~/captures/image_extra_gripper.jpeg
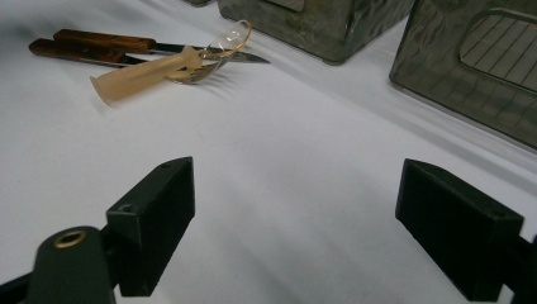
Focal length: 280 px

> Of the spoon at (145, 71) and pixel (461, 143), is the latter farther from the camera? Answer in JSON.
{"estimate": false}
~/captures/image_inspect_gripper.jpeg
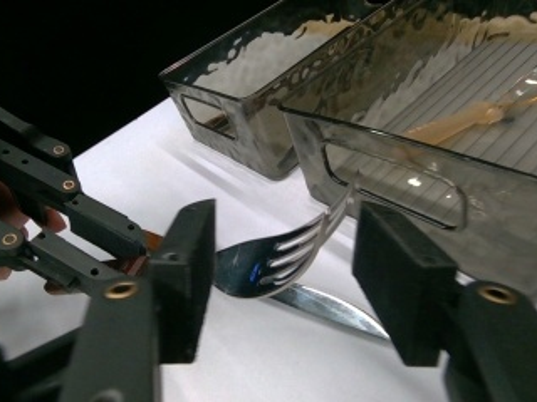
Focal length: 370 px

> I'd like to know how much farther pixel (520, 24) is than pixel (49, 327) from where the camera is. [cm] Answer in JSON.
{"estimate_cm": 7}
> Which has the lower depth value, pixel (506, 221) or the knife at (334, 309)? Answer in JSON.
{"estimate": "pixel (506, 221)"}
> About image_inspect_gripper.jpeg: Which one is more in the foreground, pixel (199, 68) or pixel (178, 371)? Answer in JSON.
{"estimate": "pixel (178, 371)"}
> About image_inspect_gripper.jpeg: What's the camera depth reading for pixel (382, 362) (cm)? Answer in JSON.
{"estimate_cm": 17}
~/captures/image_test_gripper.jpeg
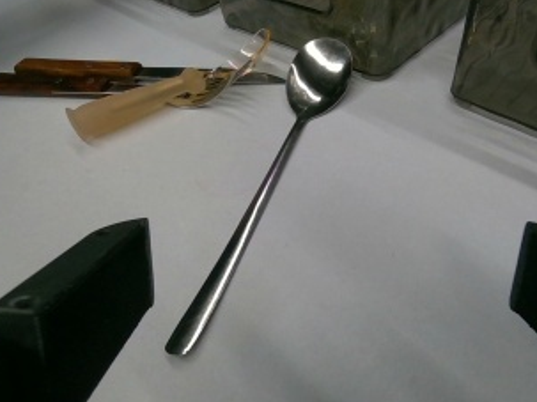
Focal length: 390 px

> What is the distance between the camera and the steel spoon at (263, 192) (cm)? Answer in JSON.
{"estimate_cm": 18}
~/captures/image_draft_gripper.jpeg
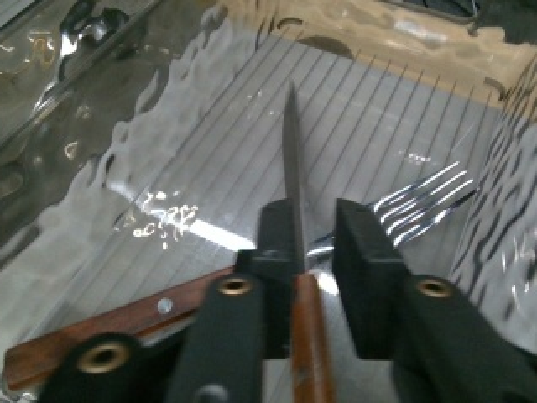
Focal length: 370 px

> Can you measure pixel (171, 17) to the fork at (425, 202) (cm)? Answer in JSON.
{"estimate_cm": 14}
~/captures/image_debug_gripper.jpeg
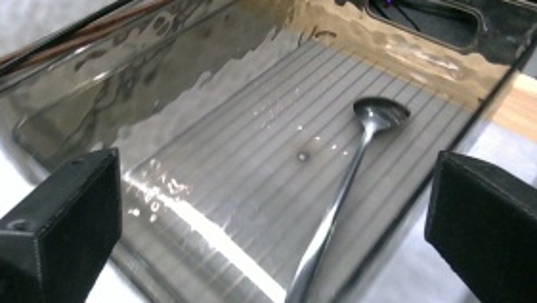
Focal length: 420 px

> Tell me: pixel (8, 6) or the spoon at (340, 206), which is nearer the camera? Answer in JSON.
{"estimate": "spoon at (340, 206)"}
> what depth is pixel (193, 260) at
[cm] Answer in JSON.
{"estimate_cm": 22}
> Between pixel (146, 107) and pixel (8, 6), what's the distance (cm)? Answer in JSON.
{"estimate_cm": 18}
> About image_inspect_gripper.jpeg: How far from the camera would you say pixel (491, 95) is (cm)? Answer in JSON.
{"estimate_cm": 29}
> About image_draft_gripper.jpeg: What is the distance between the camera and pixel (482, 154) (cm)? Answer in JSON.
{"estimate_cm": 19}
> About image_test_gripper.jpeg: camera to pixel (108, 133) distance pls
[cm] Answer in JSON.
{"estimate_cm": 23}
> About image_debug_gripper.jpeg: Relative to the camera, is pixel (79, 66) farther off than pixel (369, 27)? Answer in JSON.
{"estimate": false}
